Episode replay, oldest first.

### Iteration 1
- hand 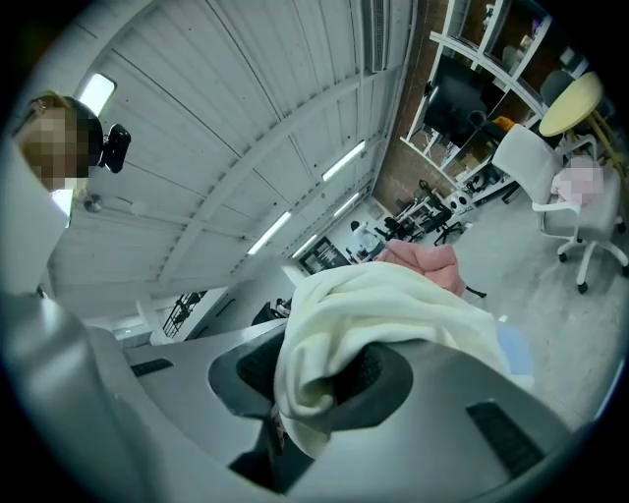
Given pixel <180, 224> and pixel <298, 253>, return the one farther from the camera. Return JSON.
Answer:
{"result": "pixel <298, 253>"}

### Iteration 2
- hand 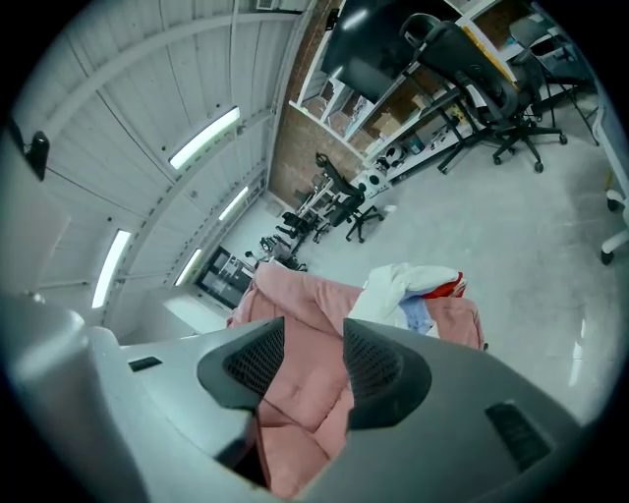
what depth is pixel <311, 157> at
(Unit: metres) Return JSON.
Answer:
{"result_m": 3.27}
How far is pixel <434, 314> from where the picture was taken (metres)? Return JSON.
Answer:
{"result_m": 0.21}
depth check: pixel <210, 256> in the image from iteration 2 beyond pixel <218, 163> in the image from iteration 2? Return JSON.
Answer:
{"result": true}
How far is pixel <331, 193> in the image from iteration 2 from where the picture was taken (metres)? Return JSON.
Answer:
{"result_m": 3.00}
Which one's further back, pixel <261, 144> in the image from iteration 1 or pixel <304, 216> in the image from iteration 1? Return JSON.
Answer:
{"result": "pixel <304, 216> in the image from iteration 1"}
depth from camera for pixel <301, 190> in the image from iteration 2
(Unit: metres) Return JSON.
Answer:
{"result_m": 4.71}
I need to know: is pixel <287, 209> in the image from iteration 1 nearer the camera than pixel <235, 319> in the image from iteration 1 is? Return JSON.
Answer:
{"result": true}
